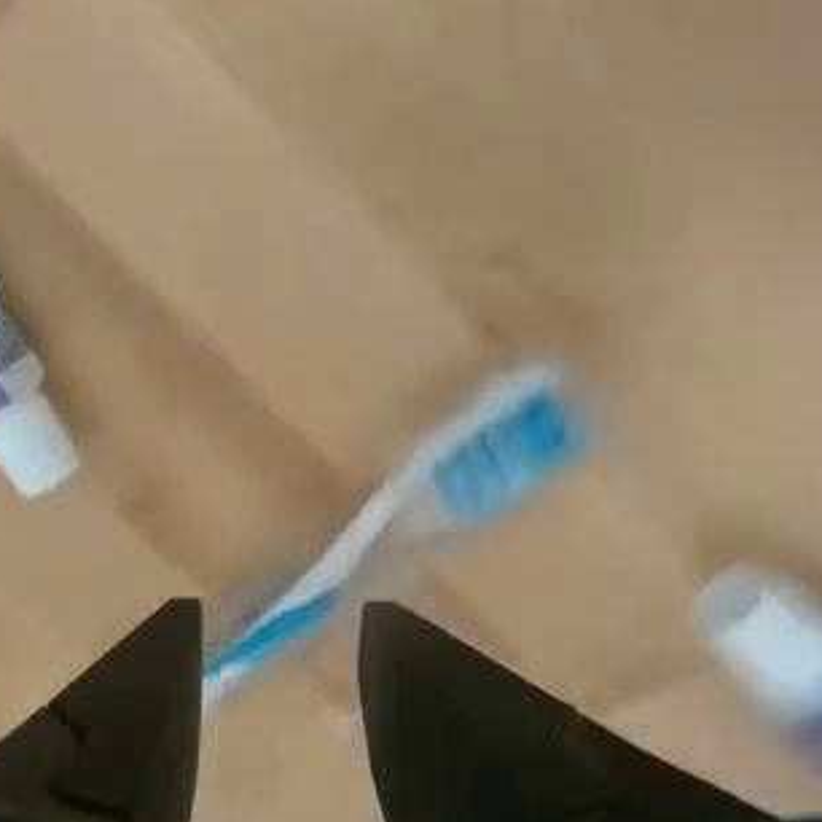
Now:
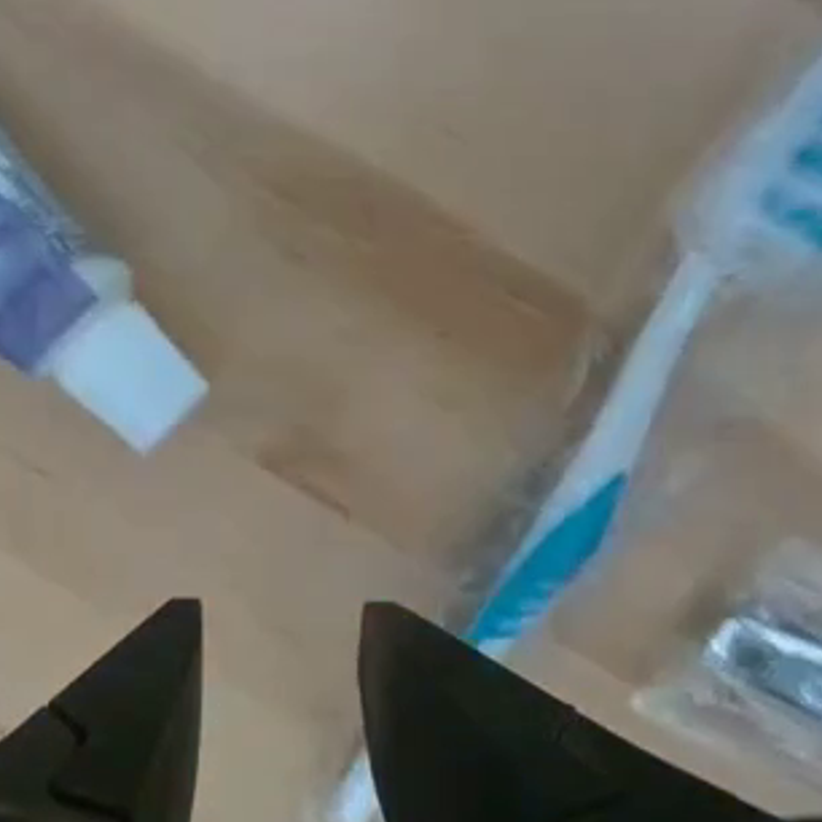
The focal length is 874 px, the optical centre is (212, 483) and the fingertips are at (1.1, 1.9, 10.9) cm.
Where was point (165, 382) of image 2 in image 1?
[50, 461]
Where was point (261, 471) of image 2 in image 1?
[114, 512]
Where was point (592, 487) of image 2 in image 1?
[312, 594]
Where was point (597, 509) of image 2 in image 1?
[319, 604]
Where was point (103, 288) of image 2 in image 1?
[16, 391]
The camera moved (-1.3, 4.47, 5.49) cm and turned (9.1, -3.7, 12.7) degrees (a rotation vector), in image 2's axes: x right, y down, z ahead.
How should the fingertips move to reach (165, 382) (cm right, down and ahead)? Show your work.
Same point in image 1: (50, 461)
Lens distortion: small
Without the rotation = (50, 461) rotated by (-9.1, 3.7, -12.7) degrees = (120, 629)
Parallax in y = 629 - 382 = 247 px
Pixels from centre = 629 - 483 = 146 px
Depth = (focal length × move down - pixels from centre × move ahead) / parallax = (874 × 4.47 - 146 × 5.49) / 247 = (3906.78 - 801.54) / 247 = 3105.24 / 247 = 12.6 cm
Right of the camera = (x - centre x) × depth / focal length = (165 - 212) × 12.6 / 874 = -0.7 cm
Down from the camera = (y - centre y) × depth / focal length = (382 - 483) × 12.6 / 874 = -1.5 cm
From the fingertips = (right, down, depth) - fingertips = (-0.7, -1.5, 12.6) - (1.1, 1.9, 10.9) = (-1.8, -3.4, 1.7) cm
If I closed now, would that point be between the fingertips? no
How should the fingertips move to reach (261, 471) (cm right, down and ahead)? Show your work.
Same point in image 1: (114, 512)
Lens distortion: small
Without the rotation = (114, 512) rotated by (-9.1, 3.7, -12.7) degrees = (194, 666)
Parallax in y = 666 - 471 = 195 px
Pixels from centre = 666 - 483 = 183 px
Depth = (focal length × move down - pixels from centre × move ahead) / parallax = (874 × 4.47 - 183 × 5.49) / 195 = (3906.78 - 1004.67) / 195 = 2902.11 / 195 = 14.9 cm
Right of the camera = (x - centre x) × depth / focal length = (261 - 212) × 14.9 / 874 = 0.8 cm
Down from the camera = (y - centre y) × depth / focal length = (471 - 483) × 14.9 / 874 = -0.2 cm
From the fingertips = (right, down, depth) - fingertips = (0.8, -0.2, 14.9) - (1.1, 1.9, 10.9) = (-0.3, -2.1, 4.0) cm
If I closed now, would that point be between the fingertips? no
